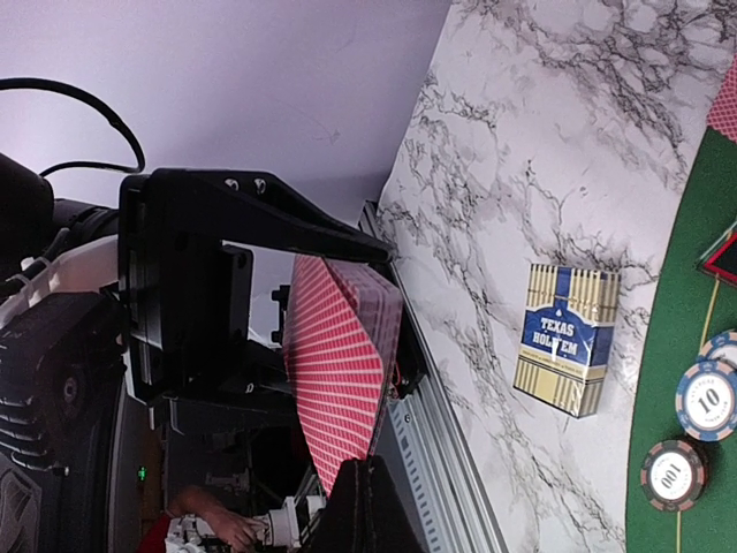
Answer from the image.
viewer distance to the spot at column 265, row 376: 180 millimeters
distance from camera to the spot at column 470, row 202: 368 millimeters
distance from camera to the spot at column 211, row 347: 181 millimeters
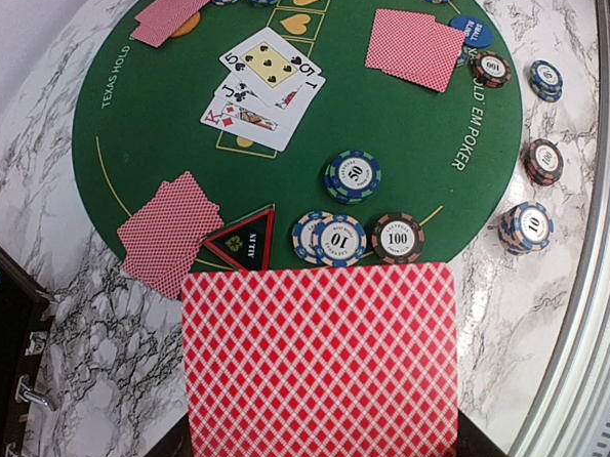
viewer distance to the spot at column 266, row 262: 267 millimeters
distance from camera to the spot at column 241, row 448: 68 millimeters
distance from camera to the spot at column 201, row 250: 276 millimeters
